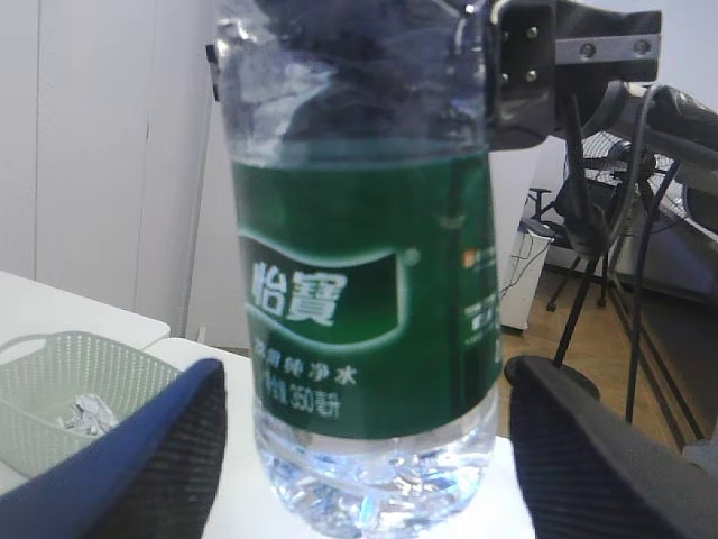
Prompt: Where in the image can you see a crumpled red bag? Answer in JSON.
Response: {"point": null}

Prompt: How far away does the spot at (x=150, y=42) sit from the point where this was shot? (Unit: centimeters) Answer in JSON.
Response: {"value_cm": 151.9}

Prompt: Estimate the true distance between the basket near (x=68, y=383) and the spot at (x=438, y=348). (Unit: centimeters) Answer in JSON.
Response: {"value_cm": 70.6}

